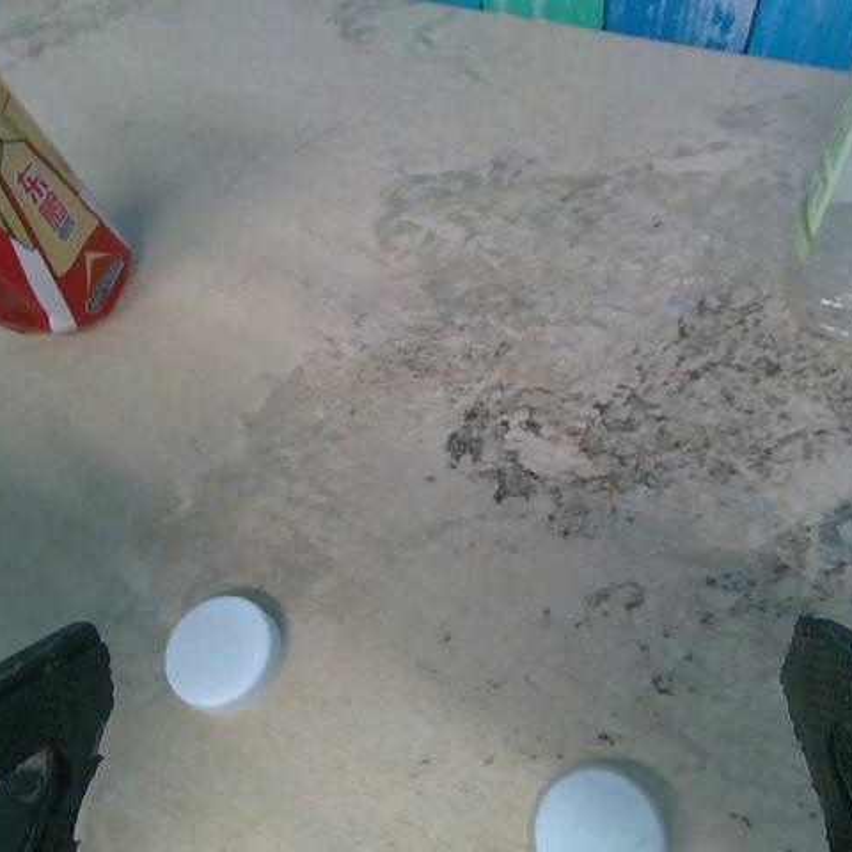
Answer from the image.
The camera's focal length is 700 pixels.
Compared with the right side of the image, does the left side show less or more of the round white cap seen at (591, 812)? Answer: Less.
If the gripper visits the round white cap seen at (591, 812) and then comes home, is the homeward part of the trip rightward as seen from the wrist camera? Answer: No.
